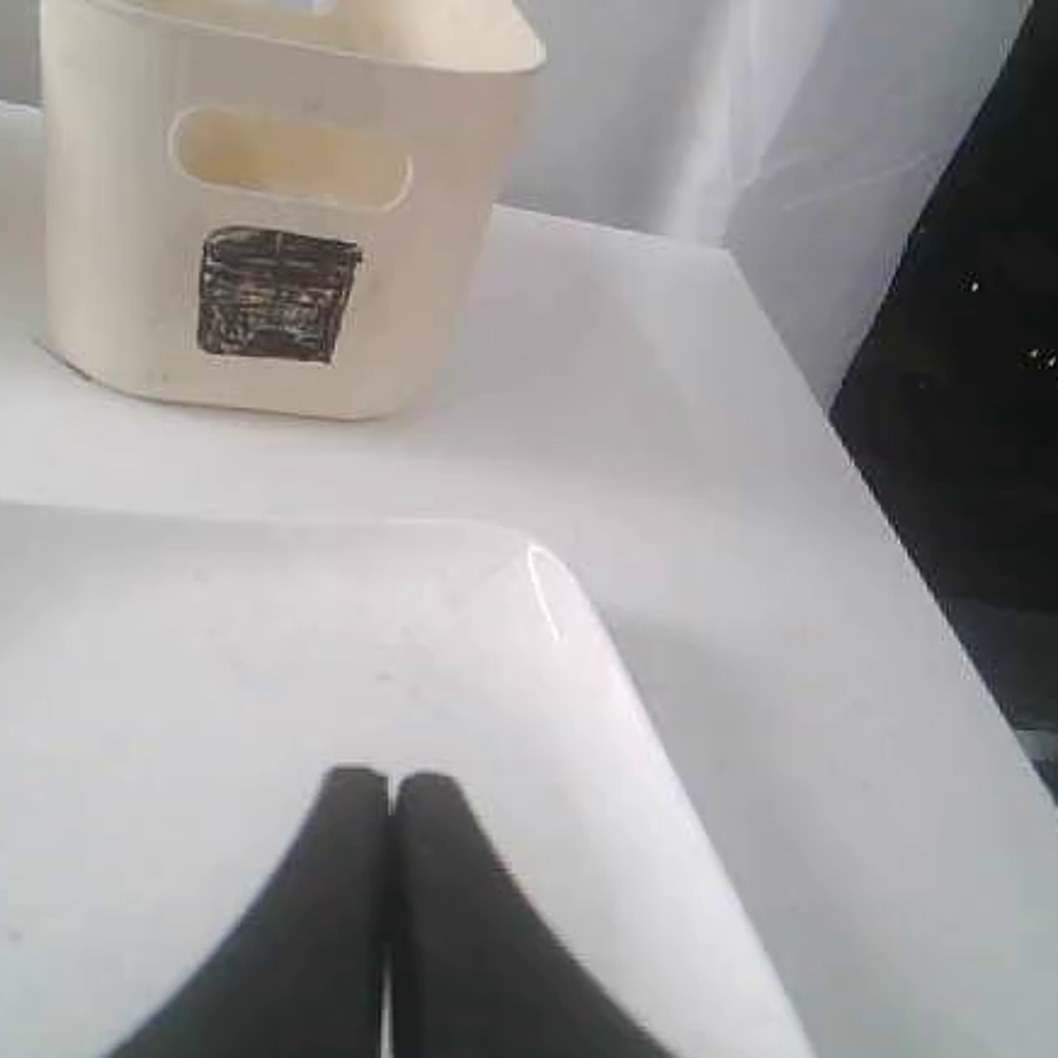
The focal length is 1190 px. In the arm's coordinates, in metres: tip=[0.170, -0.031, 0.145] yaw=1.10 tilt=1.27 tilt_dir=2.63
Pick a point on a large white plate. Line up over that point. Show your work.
Large white plate: pixel (105, 729)
Spot straight below the gripper: below the image
Error right in the image ≈ -0.054 m
Error up in the image ≈ 0.157 m
Image right, in the arm's axes = (cos(yaw), sin(yaw)) = (cos(1.10), sin(1.10)) = (0.454, 0.891)
Image up, in the arm's axes = (-sin(yaw), cos(yaw)) = (-0.891, 0.454)
Move = error right × image right + error up × image up = -0.054 × (0.454, 0.891) + 0.157 × (-0.891, 0.454) = (-0.164, 0.023) m
Goal = tip + move = (0.170, -0.031) + (-0.164, 0.023) = (0.006, -0.008) m
Distance to move = √((-0.164)² + 0.023²) = 0.166 m
Lined up already (within 0.02 m)? 0.166 ≥ 0.02, so no
